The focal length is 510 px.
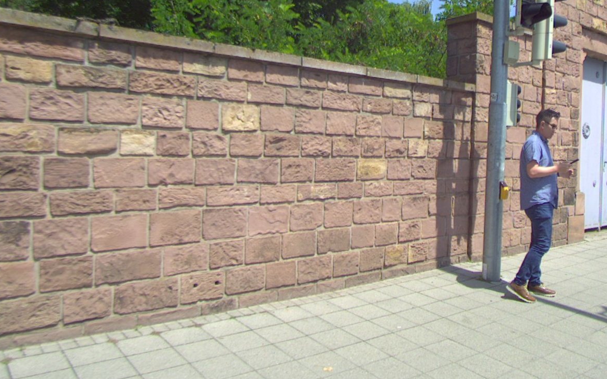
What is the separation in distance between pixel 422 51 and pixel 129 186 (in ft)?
20.1

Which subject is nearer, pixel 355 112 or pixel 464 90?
pixel 355 112

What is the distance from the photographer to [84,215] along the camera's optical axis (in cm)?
374

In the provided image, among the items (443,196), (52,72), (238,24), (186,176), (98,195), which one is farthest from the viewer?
(443,196)

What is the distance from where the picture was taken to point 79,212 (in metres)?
3.73

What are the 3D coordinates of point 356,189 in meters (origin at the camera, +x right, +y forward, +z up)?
(0.53, 5.10, 0.00)

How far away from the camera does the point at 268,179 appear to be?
14.9 ft

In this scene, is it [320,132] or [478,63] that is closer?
[320,132]

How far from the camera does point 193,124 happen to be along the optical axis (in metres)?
4.12

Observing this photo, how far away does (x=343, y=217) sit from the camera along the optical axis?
504 centimetres

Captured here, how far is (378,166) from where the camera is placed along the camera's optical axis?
523 centimetres

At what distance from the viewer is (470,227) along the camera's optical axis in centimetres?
613

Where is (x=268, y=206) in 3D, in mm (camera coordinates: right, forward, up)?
(-295, 4552, -135)

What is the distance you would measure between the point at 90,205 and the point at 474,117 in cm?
431

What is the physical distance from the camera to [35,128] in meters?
3.52

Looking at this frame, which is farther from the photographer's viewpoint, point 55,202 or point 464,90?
point 464,90

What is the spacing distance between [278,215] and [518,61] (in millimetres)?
3124

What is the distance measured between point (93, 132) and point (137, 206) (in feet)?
1.97

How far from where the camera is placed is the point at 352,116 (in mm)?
5001

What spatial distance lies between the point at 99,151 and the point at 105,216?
0.44 m

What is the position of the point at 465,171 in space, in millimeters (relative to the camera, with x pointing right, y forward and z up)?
(1960, 6033, 210)

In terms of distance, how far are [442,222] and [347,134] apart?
5.67 ft

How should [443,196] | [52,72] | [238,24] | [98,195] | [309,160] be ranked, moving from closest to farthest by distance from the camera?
1. [52,72]
2. [98,195]
3. [309,160]
4. [238,24]
5. [443,196]
